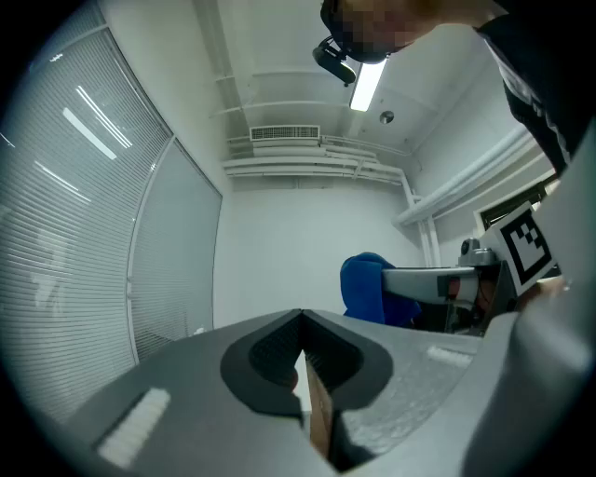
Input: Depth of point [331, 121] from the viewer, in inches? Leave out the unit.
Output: 61.9
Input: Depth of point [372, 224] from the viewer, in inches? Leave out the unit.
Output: 75.1
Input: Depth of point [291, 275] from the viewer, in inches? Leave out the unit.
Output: 64.7
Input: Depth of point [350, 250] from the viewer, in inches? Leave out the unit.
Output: 70.0
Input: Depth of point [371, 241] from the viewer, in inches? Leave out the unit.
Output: 72.2
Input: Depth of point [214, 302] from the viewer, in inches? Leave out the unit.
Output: 57.1
